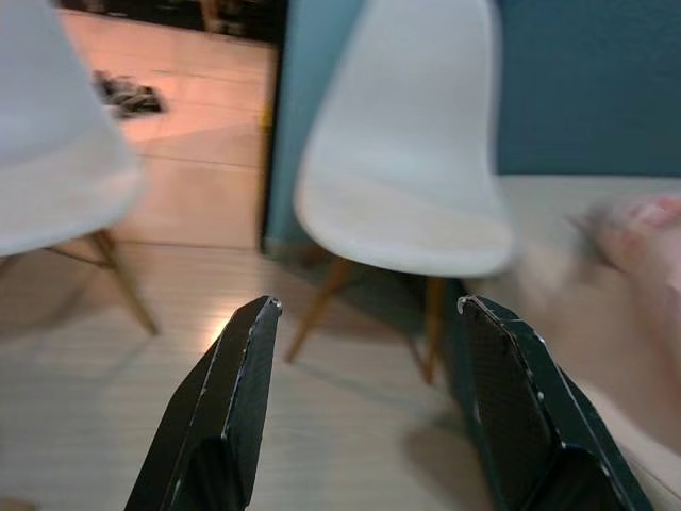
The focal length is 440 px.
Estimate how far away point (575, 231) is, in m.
0.895
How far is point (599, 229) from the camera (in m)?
0.784
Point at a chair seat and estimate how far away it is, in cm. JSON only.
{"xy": [372, 223], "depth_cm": 81.2}
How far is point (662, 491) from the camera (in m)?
0.424
